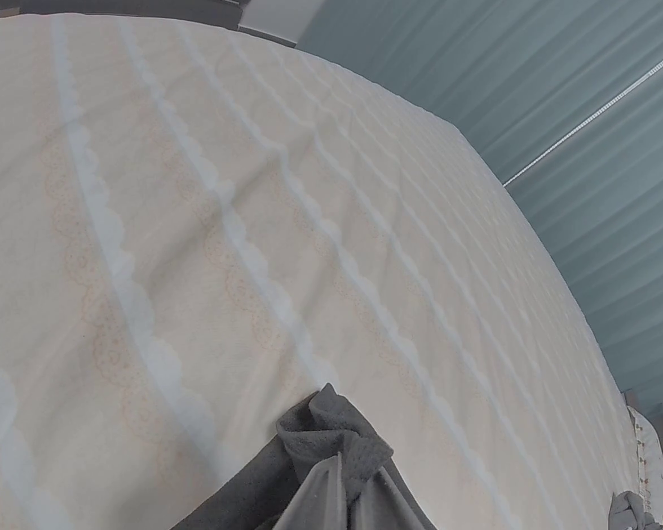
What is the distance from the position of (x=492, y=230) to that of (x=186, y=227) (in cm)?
56.4

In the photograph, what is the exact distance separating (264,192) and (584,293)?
1.535m

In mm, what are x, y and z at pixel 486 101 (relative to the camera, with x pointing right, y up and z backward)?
(711, 797, -1210)

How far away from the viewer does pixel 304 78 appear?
0.433m

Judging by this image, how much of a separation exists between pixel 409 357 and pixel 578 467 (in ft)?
1.309

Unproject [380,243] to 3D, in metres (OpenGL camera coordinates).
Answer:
(0.046, 0.021, -0.274)

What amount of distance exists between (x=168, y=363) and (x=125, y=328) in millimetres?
26

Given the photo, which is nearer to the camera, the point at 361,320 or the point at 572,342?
the point at 361,320

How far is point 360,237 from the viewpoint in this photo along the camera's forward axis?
26.2 cm

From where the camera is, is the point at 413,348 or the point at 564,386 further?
the point at 564,386

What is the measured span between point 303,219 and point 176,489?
0.194 metres

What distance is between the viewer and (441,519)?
14.3 centimetres

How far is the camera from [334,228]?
0.247 m

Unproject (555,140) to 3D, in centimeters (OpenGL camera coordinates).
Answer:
(96.4, 58.8, -105.4)

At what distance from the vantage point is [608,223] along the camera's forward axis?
0.971 metres

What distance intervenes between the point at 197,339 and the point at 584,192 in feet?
4.951

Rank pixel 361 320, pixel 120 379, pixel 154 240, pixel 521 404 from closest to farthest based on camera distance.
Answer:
pixel 120 379 < pixel 154 240 < pixel 361 320 < pixel 521 404

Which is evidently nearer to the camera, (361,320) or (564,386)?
(361,320)

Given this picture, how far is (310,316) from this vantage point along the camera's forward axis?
184 millimetres

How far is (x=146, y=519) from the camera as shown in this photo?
0.253ft

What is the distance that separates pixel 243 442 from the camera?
0.390 ft

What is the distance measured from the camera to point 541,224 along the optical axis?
118.3cm

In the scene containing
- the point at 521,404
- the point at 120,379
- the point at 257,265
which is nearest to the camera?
the point at 120,379
